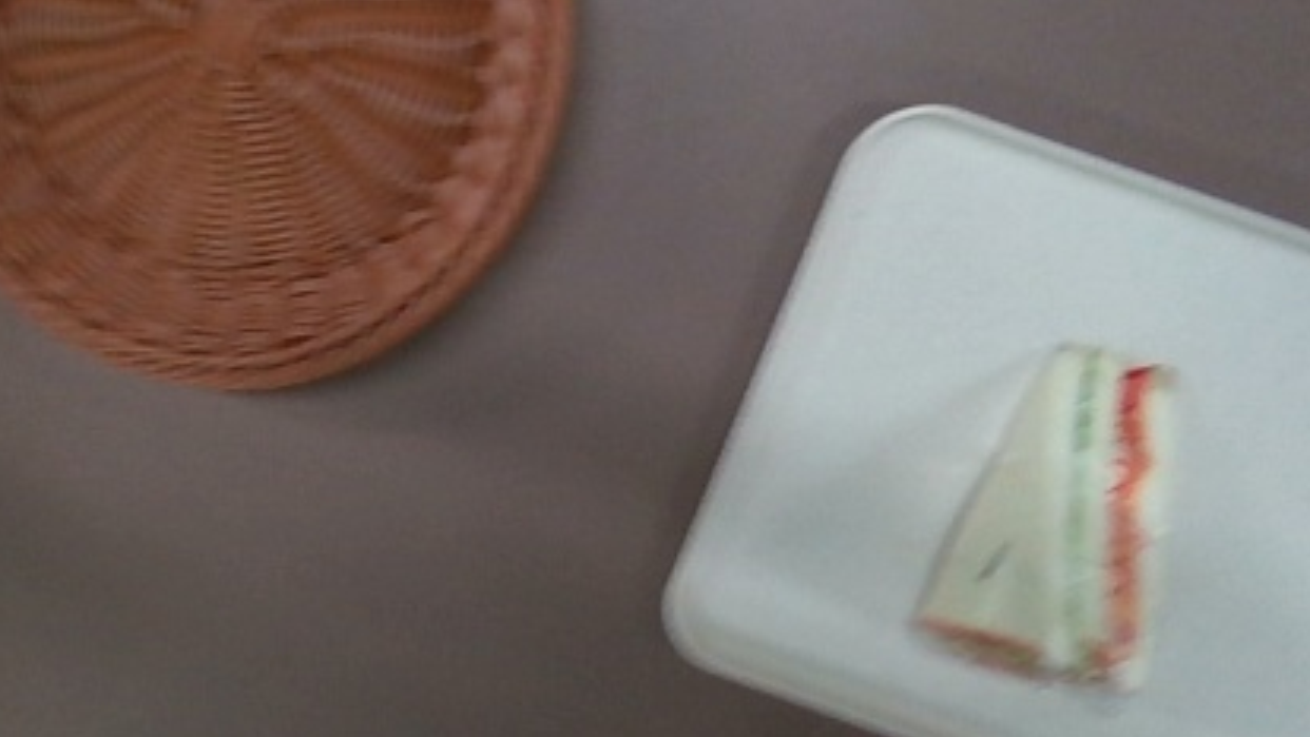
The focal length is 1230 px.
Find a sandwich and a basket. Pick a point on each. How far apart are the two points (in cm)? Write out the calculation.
Sandwich: at (1061, 523), depth ≈ 50.4 cm
Basket: at (226, 11), depth ≈ 53.0 cm
Difference in the image plane ≈ 41.3 cm
Depth difference = 53.0 - 50.4 = 2.6 cm
Distance = √(difference in the image plane² + depth difference²) = √(41.3² + 2.6²) = 41.4 cm
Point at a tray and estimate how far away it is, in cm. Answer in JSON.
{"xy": [887, 469], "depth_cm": 53.9}
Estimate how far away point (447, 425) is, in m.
0.565
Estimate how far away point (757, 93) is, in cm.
51.0
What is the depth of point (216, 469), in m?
0.589
